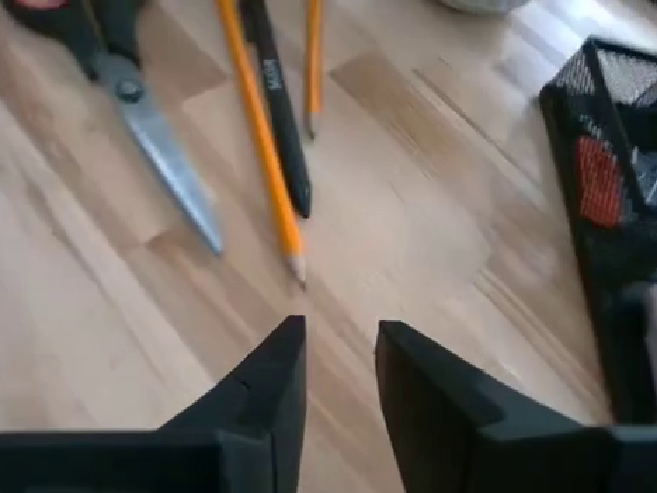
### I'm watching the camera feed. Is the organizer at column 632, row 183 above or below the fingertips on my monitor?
above

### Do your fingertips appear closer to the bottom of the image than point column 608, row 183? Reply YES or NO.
YES

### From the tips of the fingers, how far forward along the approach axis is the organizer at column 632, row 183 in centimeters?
around 10.1 centimetres

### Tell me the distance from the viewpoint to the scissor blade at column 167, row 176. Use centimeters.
around 17.5 centimetres

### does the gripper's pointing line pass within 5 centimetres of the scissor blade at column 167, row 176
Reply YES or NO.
NO

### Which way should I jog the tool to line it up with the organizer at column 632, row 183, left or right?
right

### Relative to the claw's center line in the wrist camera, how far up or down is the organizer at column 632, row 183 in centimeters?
up: 1.5 centimetres

